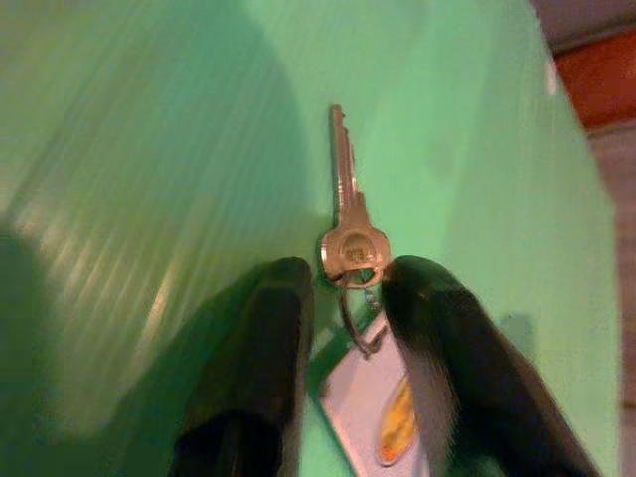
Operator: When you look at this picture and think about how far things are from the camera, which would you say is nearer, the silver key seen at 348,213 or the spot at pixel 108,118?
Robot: That's the spot at pixel 108,118.
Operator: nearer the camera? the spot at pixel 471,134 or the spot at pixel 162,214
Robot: The spot at pixel 162,214 is in front.
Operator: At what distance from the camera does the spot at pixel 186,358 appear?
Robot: Roughly 3.3 in from the viewpoint.
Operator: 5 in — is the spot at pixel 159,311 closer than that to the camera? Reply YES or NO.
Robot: YES.
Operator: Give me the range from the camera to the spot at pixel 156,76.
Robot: Looks like 3.4 in.
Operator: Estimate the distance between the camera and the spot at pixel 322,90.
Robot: It's about 4.9 in away.
